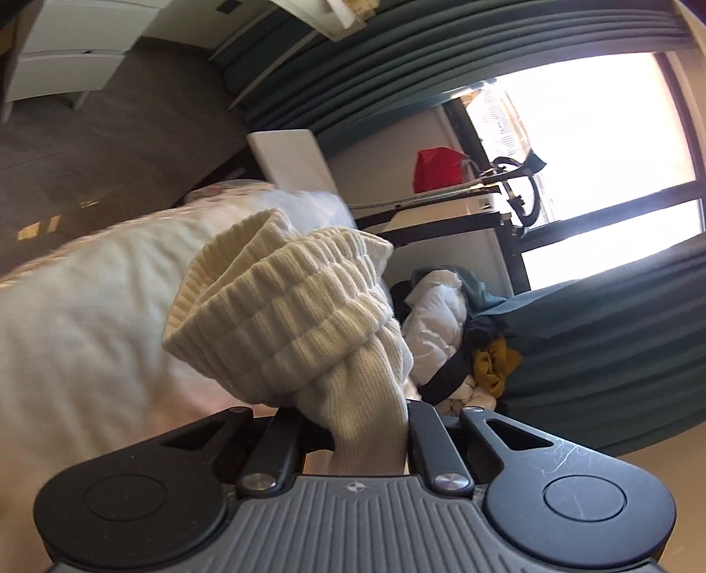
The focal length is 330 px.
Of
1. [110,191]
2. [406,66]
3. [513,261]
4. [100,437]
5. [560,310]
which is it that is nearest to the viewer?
[100,437]

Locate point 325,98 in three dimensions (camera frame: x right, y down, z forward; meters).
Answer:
(-0.138, -0.988, 1.337)

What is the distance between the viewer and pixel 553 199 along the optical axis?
1.429 meters

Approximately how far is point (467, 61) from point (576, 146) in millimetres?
711

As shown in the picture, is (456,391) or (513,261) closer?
(456,391)

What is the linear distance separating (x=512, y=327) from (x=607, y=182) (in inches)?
38.40

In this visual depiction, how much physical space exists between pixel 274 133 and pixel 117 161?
54.9 cm

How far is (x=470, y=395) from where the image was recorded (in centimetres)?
121.3

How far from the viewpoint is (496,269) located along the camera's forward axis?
152.3cm

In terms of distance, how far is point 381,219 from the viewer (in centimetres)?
112.9

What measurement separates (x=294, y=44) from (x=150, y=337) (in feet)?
5.311

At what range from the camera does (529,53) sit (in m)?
0.977

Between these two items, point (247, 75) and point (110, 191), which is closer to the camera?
point (110, 191)

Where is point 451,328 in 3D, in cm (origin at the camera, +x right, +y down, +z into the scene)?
(35.5, 7.9, 117.8)

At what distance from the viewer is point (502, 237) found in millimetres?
1533

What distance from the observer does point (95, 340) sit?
157 mm

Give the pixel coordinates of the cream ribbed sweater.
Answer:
(291, 317)

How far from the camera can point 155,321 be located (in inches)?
7.92
